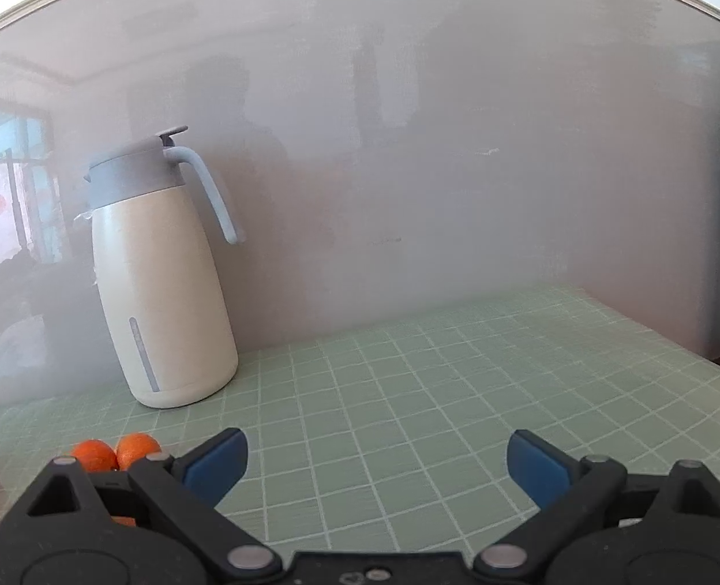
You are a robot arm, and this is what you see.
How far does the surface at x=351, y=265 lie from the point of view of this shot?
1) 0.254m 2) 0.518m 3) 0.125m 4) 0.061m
2)
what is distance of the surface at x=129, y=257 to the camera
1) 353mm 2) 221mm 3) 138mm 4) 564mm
1)
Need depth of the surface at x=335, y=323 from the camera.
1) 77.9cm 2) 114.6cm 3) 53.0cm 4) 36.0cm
3)
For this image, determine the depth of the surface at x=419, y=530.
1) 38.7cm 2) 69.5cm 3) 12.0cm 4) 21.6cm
4)
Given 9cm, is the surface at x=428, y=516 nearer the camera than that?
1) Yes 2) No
2)
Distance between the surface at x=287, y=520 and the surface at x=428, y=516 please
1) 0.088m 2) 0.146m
1)
